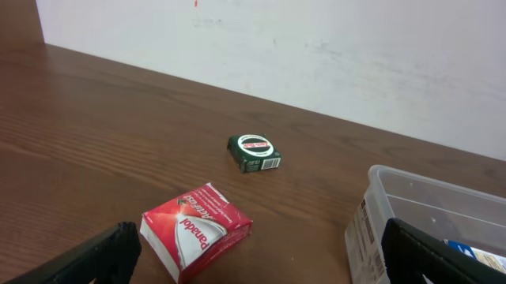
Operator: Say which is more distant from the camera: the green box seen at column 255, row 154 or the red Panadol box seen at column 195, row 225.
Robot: The green box.
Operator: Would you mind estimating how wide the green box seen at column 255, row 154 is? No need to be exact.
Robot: 0.07 meters.
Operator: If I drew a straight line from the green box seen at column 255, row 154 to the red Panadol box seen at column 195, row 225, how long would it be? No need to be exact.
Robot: 0.16 meters.
